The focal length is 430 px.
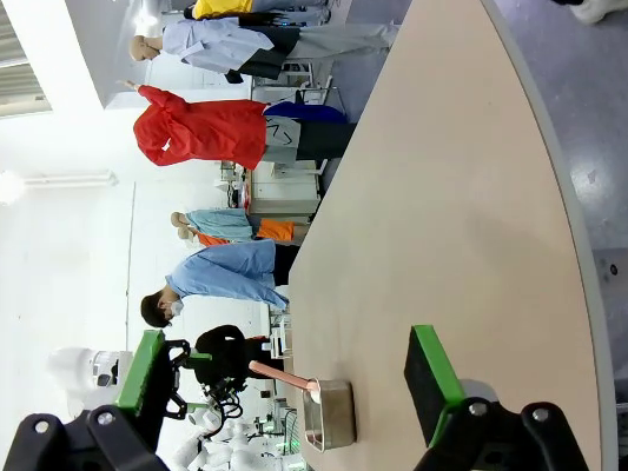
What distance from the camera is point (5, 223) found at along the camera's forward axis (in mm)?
4296

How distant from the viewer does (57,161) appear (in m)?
4.461

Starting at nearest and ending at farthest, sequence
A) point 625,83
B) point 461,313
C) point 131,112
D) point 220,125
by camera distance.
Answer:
point 461,313
point 625,83
point 220,125
point 131,112

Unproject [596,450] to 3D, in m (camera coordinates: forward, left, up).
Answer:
(0.180, -0.159, -0.120)

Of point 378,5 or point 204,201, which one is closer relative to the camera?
point 378,5

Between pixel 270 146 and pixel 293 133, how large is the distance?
161 millimetres

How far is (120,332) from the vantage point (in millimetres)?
4197

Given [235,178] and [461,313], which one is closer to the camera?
[461,313]

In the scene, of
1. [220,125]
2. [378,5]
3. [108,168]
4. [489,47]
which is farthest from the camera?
[108,168]

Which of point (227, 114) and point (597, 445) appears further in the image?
point (227, 114)

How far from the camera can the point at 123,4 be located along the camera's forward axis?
4101 millimetres

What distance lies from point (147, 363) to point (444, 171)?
1.059 ft

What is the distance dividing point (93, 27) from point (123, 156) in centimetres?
157.2

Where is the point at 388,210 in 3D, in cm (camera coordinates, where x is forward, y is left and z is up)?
(51.7, -9.1, 3.1)

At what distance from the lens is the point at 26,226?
4.356 metres

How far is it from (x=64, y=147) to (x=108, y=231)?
3.692 feet

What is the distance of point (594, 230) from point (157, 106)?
2.189 meters

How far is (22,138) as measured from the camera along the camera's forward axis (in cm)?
399.9

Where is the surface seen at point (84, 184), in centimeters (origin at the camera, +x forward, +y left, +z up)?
(467.9, 280.1, 61.8)

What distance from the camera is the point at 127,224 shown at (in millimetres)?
4666

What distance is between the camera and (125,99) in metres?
4.100

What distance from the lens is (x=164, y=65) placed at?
15.082ft

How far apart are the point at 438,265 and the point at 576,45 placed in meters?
1.091
